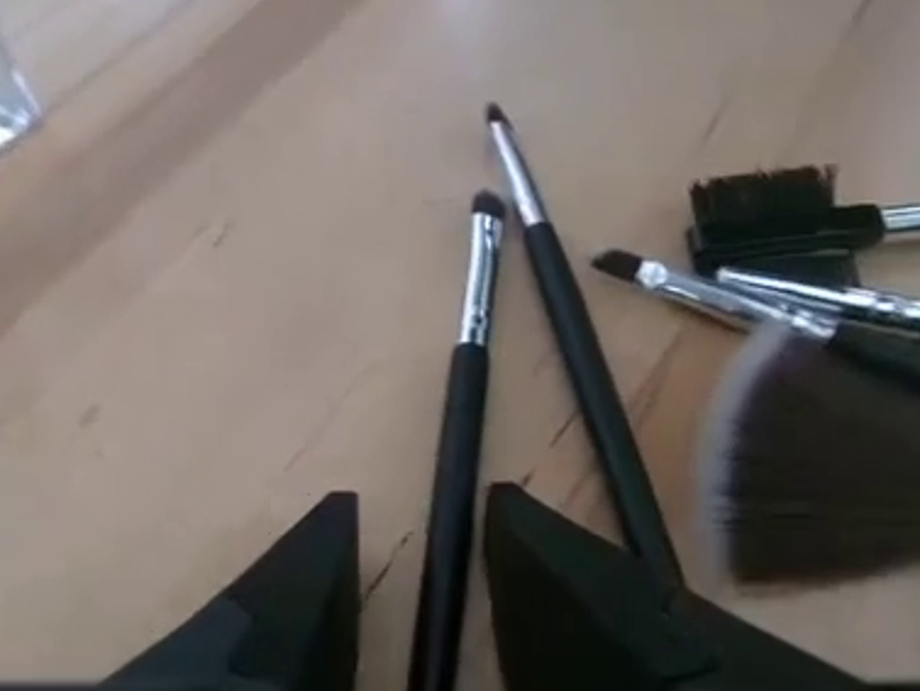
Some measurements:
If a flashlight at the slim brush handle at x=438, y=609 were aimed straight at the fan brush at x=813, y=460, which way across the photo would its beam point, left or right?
right

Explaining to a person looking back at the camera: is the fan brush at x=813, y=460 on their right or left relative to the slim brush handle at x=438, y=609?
left

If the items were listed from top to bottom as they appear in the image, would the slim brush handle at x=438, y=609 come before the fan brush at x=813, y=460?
no

